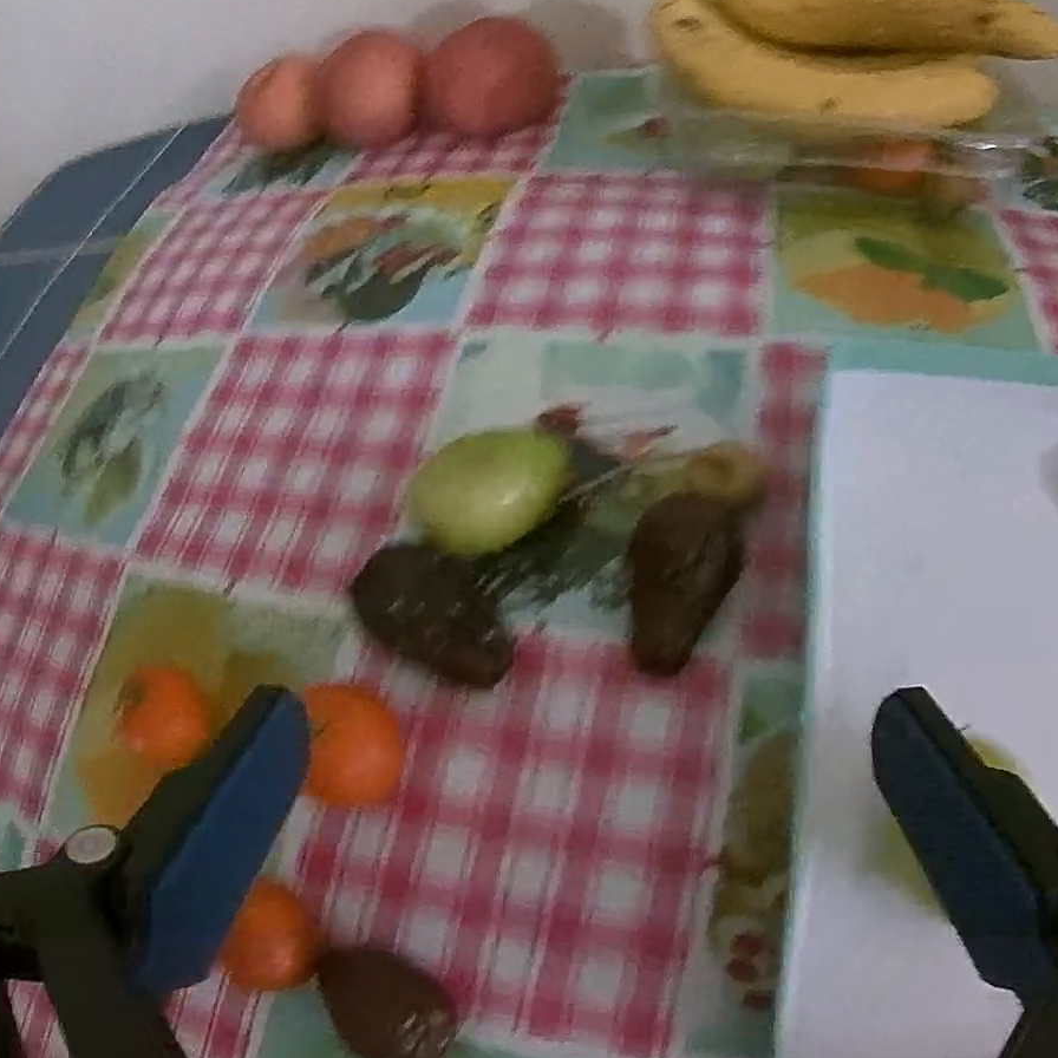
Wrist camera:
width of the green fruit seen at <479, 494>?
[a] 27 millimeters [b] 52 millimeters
b
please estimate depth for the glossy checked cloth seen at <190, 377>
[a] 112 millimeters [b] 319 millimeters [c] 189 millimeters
b
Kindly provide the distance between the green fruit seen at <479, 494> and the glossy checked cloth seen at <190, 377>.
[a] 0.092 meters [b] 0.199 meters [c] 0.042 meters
b
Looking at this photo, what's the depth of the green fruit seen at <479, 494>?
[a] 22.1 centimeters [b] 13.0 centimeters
a
